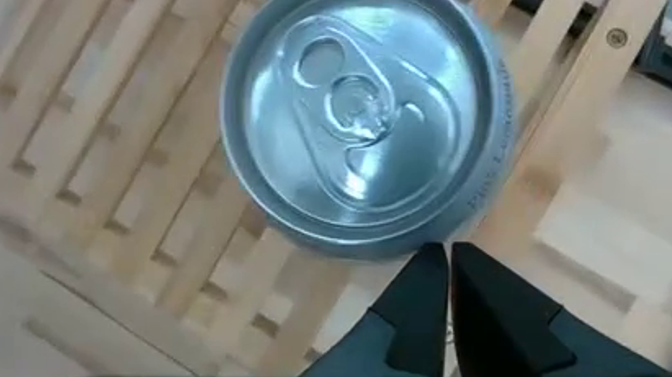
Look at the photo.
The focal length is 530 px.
Operator: Which is at less depth: the spot at pixel (381, 64) or the spot at pixel (10, 103)?
Robot: Looks like the spot at pixel (381, 64).
Operator: What's the range from the camera to the spot at pixel (671, 92)?
Robot: The camera is 34.5 cm from the spot at pixel (671, 92).
Operator: Compare the spot at pixel (460, 345) with the spot at pixel (548, 17): which one is closer to the camera?
Robot: The spot at pixel (460, 345), it seems.
